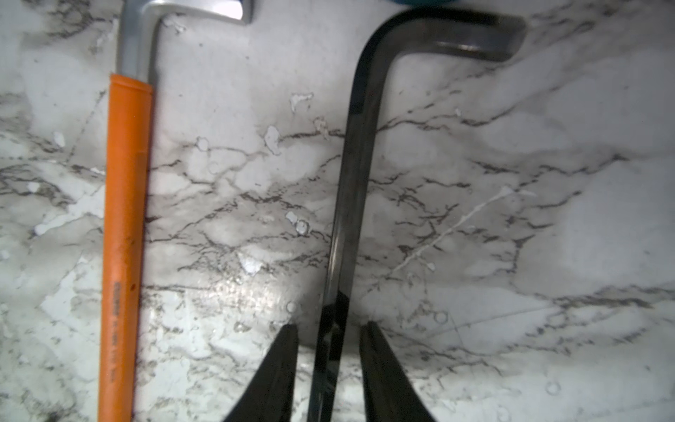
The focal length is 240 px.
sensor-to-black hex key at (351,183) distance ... 8 centimeters.
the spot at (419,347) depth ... 10 centimeters.
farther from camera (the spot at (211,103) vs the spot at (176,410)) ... The spot at (176,410).
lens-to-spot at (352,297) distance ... 9 centimeters.
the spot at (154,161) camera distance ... 9 centimeters.
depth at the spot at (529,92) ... 8 centimeters.
